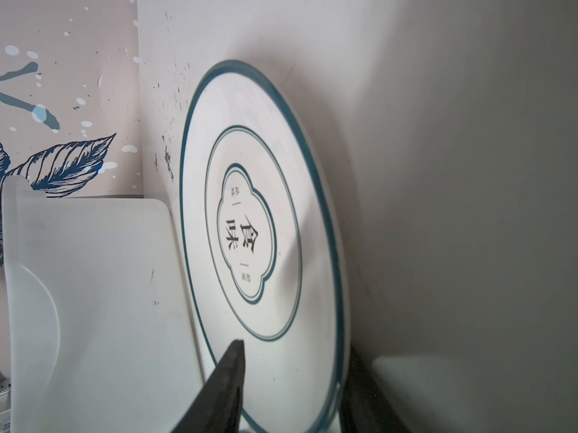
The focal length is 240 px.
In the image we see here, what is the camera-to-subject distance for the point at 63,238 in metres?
0.244

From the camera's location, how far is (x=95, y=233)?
0.264 m

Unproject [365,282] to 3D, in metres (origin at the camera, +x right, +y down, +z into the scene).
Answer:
(0.027, 0.021, 0.084)

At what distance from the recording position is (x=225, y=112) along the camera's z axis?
13.1 cm

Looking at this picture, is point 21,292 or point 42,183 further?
point 42,183

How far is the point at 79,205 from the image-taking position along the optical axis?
267mm

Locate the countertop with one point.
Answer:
(471, 188)

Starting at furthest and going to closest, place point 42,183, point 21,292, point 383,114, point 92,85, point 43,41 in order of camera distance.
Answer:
1. point 42,183
2. point 92,85
3. point 43,41
4. point 21,292
5. point 383,114

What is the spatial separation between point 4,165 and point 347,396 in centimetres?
63.6

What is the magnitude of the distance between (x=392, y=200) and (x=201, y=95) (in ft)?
0.396

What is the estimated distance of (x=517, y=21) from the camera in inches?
1.82

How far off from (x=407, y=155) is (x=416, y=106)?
0.012 meters

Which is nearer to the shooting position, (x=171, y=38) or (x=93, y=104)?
(x=171, y=38)

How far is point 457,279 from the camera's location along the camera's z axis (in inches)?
2.40

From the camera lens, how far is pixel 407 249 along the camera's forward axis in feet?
0.231

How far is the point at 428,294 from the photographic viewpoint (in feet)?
0.221

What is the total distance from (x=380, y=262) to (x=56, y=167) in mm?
620

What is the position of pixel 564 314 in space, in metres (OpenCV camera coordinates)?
(0.053, 0.018, 0.047)

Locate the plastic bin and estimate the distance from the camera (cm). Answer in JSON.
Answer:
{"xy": [95, 300], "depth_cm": 23.8}
